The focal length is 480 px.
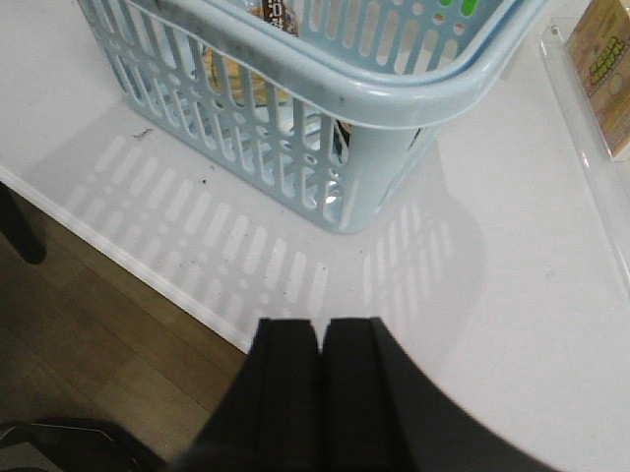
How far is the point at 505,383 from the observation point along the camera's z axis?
340mm

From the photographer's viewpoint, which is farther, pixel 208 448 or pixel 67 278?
pixel 67 278

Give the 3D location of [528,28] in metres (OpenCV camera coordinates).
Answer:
(0.114, -0.104, 0.259)

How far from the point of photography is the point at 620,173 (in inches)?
17.53

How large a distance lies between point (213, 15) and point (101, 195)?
217mm

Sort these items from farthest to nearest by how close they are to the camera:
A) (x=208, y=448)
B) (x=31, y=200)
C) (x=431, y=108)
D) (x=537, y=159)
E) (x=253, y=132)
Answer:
1. (x=537, y=159)
2. (x=31, y=200)
3. (x=253, y=132)
4. (x=431, y=108)
5. (x=208, y=448)

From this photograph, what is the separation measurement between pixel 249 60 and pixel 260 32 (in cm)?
1.4

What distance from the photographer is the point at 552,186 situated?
1.418 feet

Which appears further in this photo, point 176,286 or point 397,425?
point 176,286

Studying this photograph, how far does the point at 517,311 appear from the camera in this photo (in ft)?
1.21

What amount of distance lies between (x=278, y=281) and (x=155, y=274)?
3.59 inches

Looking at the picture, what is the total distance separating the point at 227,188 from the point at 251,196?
2.1 centimetres

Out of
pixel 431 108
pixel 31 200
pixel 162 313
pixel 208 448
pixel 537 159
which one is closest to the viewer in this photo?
pixel 208 448

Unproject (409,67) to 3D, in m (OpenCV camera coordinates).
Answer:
(0.086, -0.140, 0.432)

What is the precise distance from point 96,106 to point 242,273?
0.21 metres

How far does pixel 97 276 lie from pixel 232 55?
42.13 inches

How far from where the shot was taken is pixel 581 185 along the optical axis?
43.5 centimetres

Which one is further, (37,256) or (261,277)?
(37,256)

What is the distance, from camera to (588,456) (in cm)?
31.9

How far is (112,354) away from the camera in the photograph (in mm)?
1083

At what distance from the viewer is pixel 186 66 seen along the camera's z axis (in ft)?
1.05

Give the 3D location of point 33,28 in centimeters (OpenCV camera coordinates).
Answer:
(-27.6, -19.6, 48.6)

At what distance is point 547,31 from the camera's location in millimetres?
535
